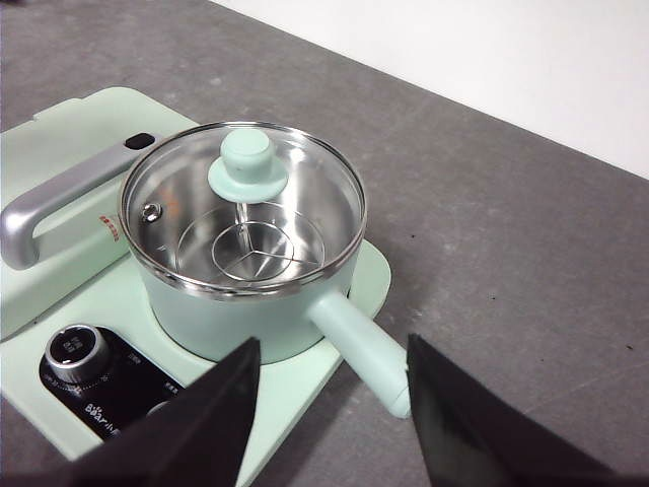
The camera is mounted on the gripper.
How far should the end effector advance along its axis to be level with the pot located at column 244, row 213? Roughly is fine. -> 22 cm
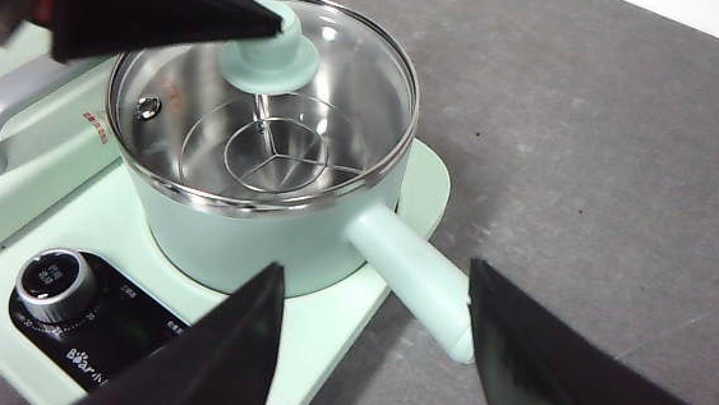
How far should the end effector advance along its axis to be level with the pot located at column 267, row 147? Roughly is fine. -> 22 cm
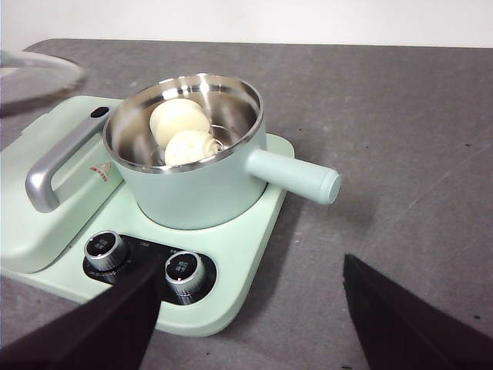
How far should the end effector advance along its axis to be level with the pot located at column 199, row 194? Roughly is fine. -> 18 cm
